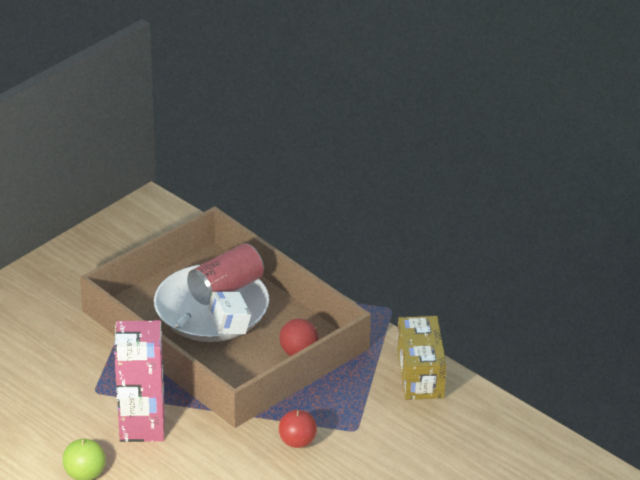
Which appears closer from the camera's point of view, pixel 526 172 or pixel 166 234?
pixel 166 234

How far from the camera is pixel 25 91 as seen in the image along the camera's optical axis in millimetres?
3923

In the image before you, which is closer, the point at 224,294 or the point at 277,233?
the point at 224,294

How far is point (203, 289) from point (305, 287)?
0.189 metres

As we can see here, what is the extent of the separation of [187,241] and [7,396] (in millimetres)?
466

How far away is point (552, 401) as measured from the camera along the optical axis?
4890mm

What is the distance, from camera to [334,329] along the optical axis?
395.3cm

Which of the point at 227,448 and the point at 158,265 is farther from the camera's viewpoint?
the point at 158,265

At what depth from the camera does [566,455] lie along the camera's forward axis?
12.192 feet

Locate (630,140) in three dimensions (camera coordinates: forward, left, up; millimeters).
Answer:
(5649, -754, 242)

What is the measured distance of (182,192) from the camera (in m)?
5.459

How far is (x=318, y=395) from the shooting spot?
382.3 cm

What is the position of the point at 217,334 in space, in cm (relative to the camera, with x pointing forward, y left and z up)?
(393.2, 17.3, -16.0)

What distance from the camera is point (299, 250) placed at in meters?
5.289

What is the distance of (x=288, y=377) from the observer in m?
3.794

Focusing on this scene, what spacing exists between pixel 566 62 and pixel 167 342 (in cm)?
236.8

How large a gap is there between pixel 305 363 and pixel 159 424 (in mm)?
270

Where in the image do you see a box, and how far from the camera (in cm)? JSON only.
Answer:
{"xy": [228, 313], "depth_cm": 383.3}
